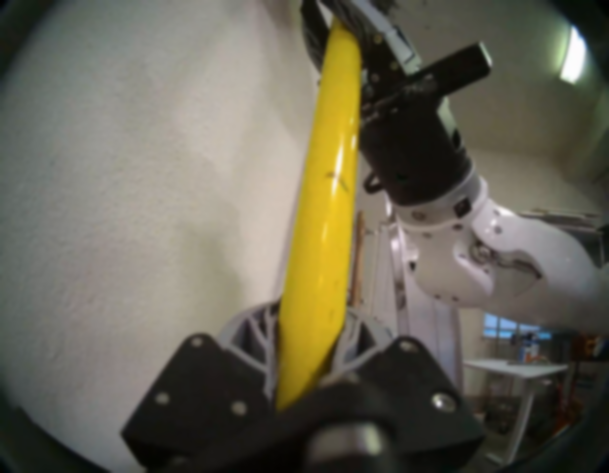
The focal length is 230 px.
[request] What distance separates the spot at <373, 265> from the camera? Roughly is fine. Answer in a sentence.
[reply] It's roughly 113 inches from the lens.
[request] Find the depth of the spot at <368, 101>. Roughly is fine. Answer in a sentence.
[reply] I'd say 6 inches.
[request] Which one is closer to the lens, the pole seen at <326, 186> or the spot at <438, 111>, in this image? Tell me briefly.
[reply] The pole seen at <326, 186>, I think.
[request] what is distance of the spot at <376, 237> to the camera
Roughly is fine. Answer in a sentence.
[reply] I'd estimate 116 inches.
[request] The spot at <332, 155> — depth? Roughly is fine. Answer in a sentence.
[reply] I'd estimate 4 inches.
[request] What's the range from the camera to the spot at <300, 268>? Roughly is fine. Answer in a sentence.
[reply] That's 4 inches.
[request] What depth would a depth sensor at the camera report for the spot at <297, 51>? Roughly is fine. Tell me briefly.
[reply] About 17 inches from the camera.
